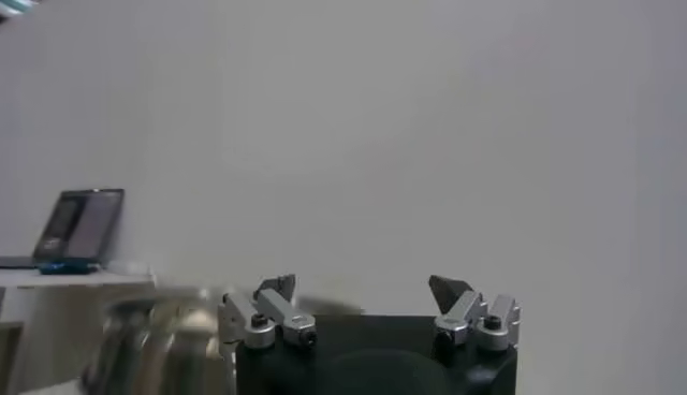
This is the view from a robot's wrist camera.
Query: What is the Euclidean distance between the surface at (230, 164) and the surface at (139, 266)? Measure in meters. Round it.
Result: 0.42 m
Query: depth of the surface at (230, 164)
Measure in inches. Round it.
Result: 35 in
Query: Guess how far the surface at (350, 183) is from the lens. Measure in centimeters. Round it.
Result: 71 cm
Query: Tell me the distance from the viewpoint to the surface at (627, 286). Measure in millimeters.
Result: 450 mm
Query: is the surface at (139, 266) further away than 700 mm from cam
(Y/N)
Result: Y
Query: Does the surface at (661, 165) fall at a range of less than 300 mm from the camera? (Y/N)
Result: N
